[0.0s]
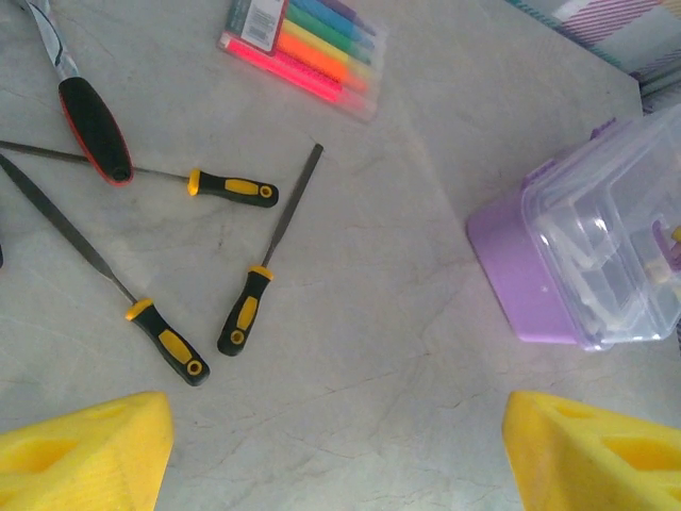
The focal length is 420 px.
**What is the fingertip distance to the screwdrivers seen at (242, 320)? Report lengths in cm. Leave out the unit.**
17.9

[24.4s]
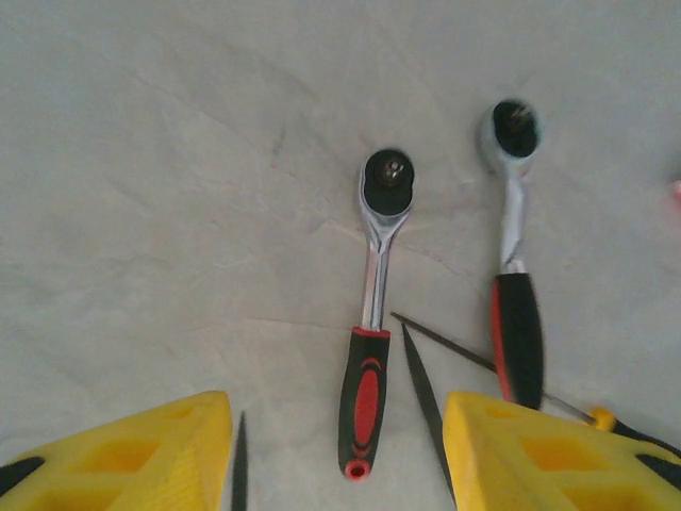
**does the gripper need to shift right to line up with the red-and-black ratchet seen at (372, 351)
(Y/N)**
Y

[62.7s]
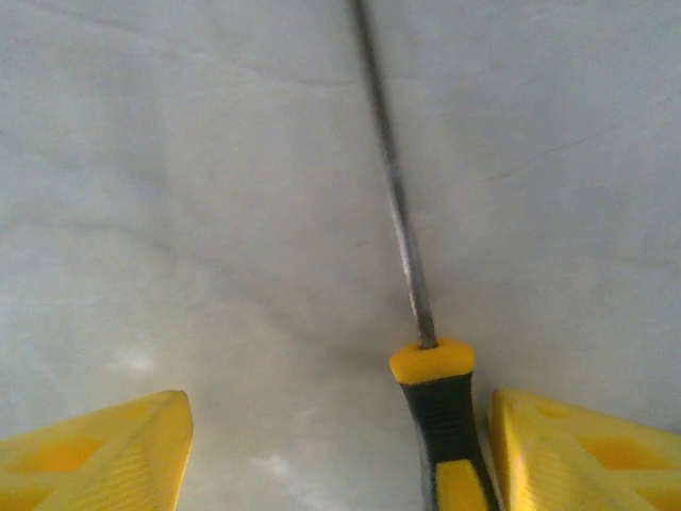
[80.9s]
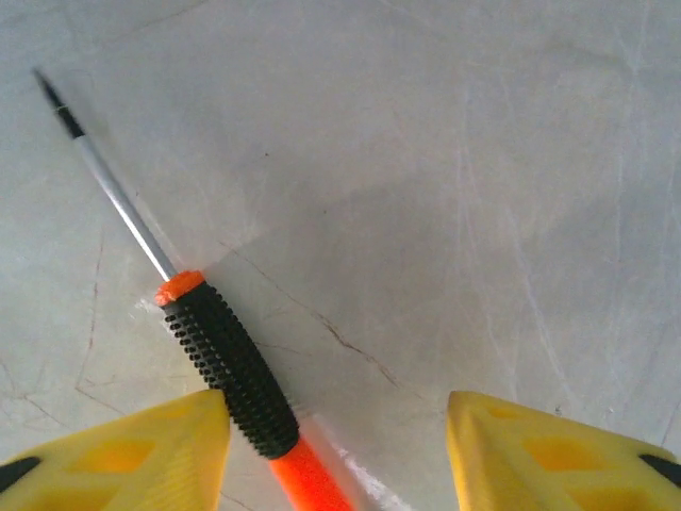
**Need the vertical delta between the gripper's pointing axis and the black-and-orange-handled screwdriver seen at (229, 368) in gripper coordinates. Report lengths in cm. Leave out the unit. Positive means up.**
0.8

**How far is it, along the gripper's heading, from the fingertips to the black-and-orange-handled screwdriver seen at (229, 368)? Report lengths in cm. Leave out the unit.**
0.6

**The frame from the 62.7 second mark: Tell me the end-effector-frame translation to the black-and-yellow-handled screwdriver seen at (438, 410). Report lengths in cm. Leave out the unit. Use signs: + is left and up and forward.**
(-2.1, 0.6, -0.4)

